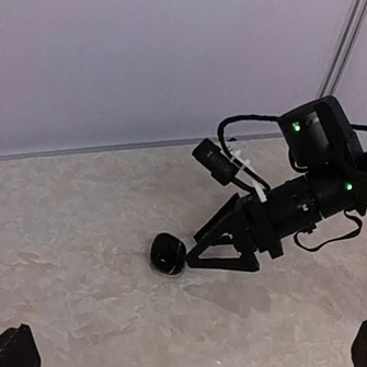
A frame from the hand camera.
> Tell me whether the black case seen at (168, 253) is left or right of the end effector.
left
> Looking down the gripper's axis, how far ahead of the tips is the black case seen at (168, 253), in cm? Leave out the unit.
30.2
